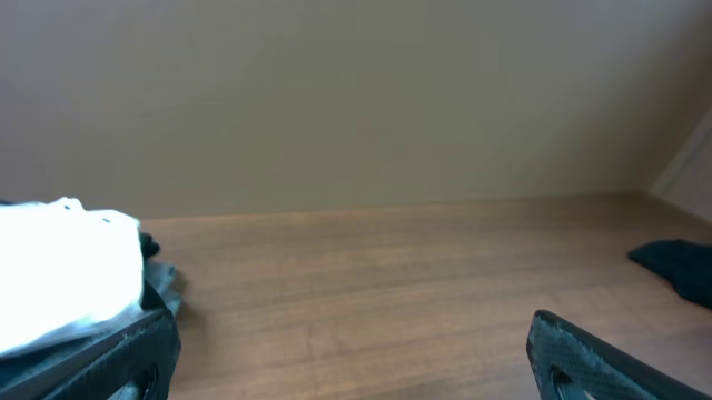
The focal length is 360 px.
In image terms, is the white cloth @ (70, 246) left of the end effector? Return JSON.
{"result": true}
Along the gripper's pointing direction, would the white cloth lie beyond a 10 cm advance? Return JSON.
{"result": true}
